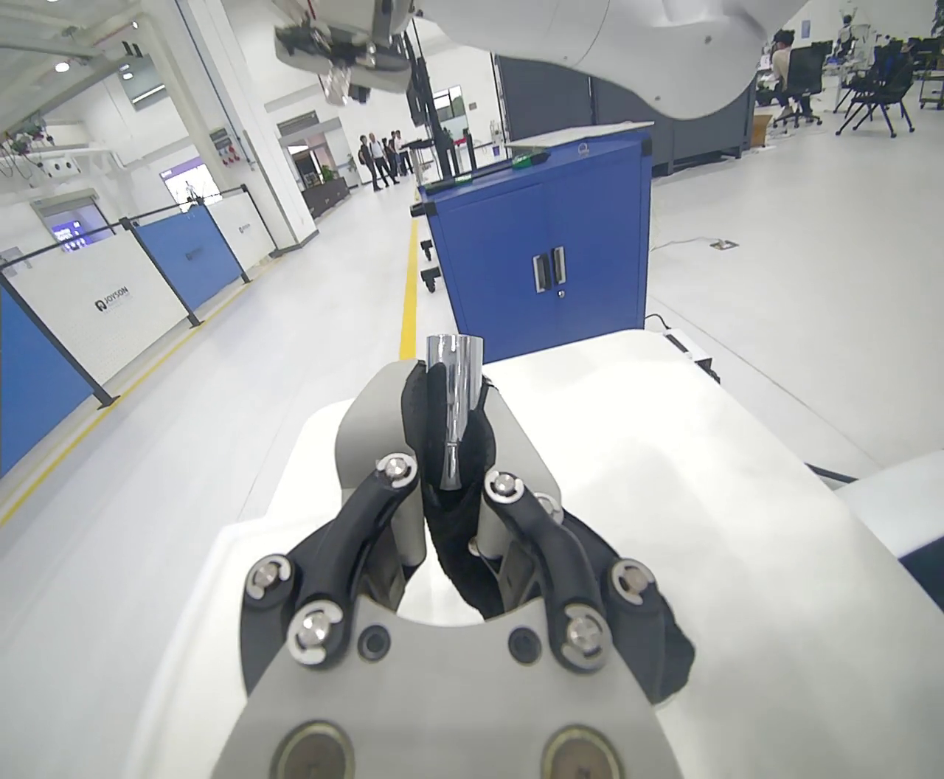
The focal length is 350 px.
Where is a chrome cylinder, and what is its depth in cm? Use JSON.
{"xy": [457, 352], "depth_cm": 10.8}
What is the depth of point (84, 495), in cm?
174.7
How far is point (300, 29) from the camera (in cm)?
13.9
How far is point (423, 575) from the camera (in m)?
0.337
